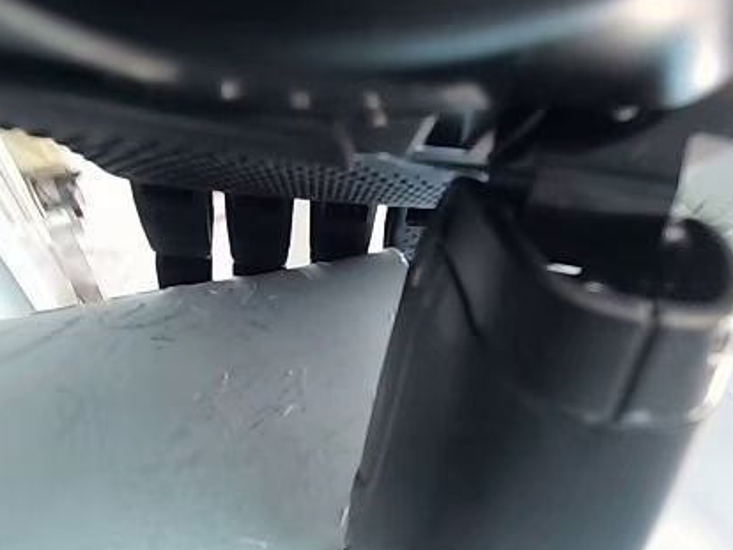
Pixel 378,543 appears at a camera distance of 2.7 inches.
From where the picture was taken, pixel 167,267 is about 5.8 inches away.
The z-distance from the camera to pixel 570,531 is 2.3 inches.
